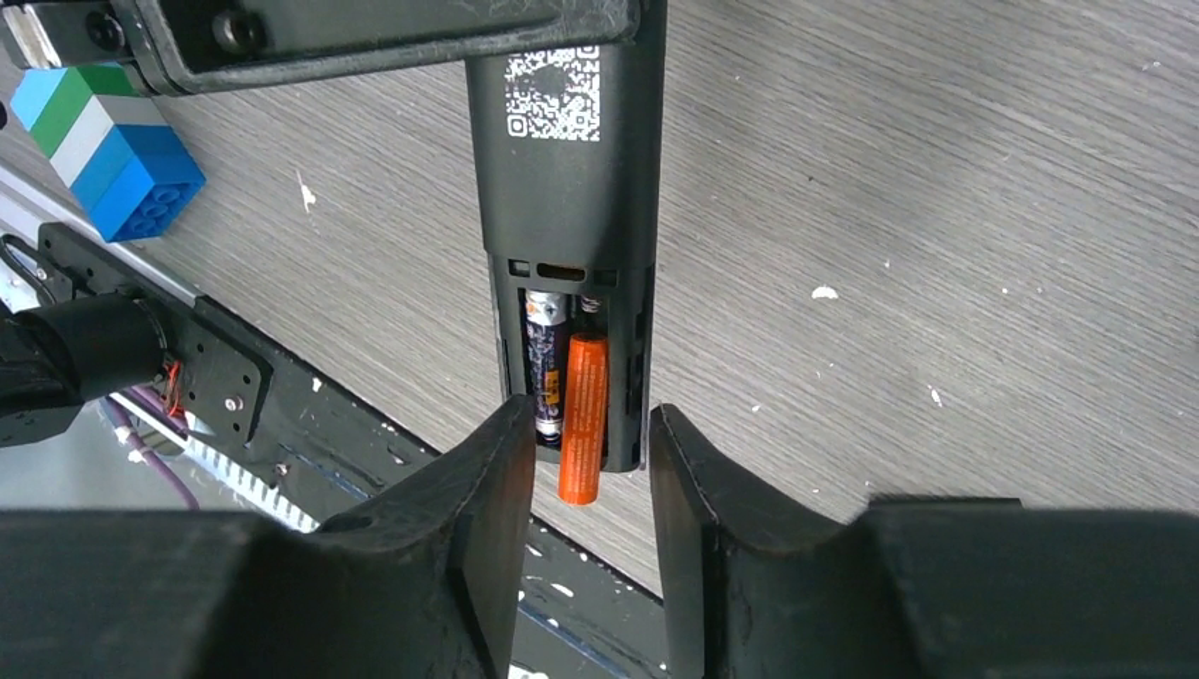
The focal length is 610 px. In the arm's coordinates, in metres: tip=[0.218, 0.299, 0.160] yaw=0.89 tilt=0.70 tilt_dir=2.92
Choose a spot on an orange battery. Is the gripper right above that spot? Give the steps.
Orange battery: at (584, 425)
Going straight down, the gripper lands at: (590, 410)
Error right in the picture ≈ 0.000 m
Error up in the picture ≈ -0.003 m
Picture right, in the arm's axes = (cos(yaw), sin(yaw)) = (cos(0.89), sin(0.89)) = (0.629, 0.777)
Picture up, in the arm's axes = (-sin(yaw), cos(yaw)) = (-0.777, 0.629)
Move = error right × picture right + error up × picture up = 0.000 × (0.629, 0.777) + (-0.003) × (-0.777, 0.629) = (0.002, -0.002) m
Target = tip + move = (0.218, 0.299) + (0.002, -0.002) = (0.220, 0.297) m
Length of the move = √(0.002² + (-0.002)²) = 0.003 m
Lined up (within 0.02 m)? 0.003 < 0.02, so yes
